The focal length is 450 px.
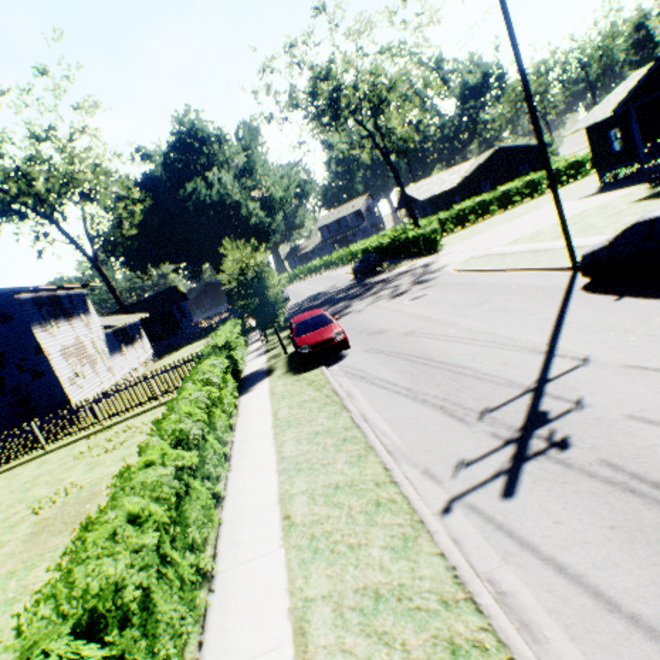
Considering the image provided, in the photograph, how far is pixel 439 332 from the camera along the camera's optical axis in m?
14.8

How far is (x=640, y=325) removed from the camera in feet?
31.9

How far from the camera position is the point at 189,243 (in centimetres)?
6011

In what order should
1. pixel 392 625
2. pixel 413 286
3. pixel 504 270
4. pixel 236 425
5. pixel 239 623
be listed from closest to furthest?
pixel 392 625 < pixel 239 623 < pixel 236 425 < pixel 504 270 < pixel 413 286

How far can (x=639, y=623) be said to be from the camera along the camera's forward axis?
3.89 metres

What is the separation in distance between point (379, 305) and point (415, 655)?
20.4m

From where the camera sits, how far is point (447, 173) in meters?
61.4

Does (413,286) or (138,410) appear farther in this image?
(413,286)

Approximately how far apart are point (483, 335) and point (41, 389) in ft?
79.2

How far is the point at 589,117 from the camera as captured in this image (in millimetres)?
36741

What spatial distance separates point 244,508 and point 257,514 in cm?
47

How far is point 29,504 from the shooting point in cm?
1351

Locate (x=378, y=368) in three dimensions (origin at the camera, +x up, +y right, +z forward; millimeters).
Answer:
(-1180, 1370, 13621)

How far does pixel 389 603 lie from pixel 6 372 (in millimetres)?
27314

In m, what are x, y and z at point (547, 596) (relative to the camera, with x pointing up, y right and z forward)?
(-2.58, 2.07, 4.41)

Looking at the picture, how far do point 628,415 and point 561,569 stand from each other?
3150mm

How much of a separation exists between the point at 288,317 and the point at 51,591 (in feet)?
101

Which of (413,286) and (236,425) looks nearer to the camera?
(236,425)

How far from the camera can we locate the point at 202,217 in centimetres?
5905

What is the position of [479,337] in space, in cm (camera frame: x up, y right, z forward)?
(-25, 401, 1288)

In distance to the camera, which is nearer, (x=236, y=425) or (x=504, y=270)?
(x=236, y=425)

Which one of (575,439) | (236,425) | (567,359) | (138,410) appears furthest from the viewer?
(138,410)

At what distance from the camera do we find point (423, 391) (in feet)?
34.8
